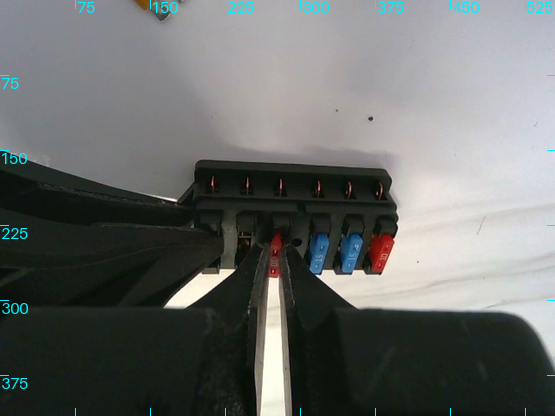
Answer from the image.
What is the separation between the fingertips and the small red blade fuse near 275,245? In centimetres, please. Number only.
0.7
